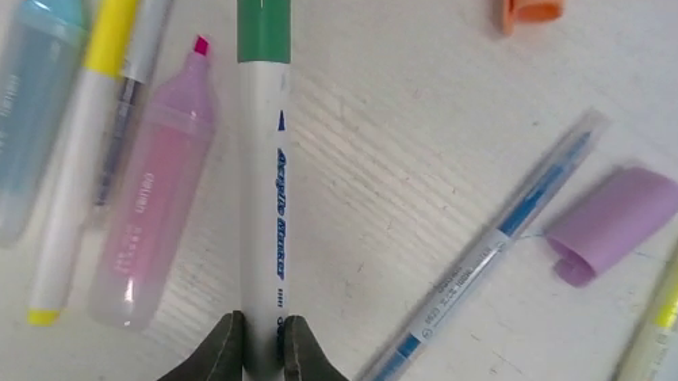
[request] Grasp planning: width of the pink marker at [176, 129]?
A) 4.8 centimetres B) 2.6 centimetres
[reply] B) 2.6 centimetres
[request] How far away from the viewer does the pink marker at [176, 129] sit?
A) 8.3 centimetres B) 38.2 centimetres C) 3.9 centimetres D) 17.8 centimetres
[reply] D) 17.8 centimetres
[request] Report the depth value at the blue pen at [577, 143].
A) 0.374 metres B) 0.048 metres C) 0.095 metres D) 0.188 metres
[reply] D) 0.188 metres
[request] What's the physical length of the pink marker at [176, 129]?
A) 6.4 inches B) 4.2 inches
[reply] B) 4.2 inches
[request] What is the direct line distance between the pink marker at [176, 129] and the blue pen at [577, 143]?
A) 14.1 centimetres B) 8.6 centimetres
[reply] A) 14.1 centimetres
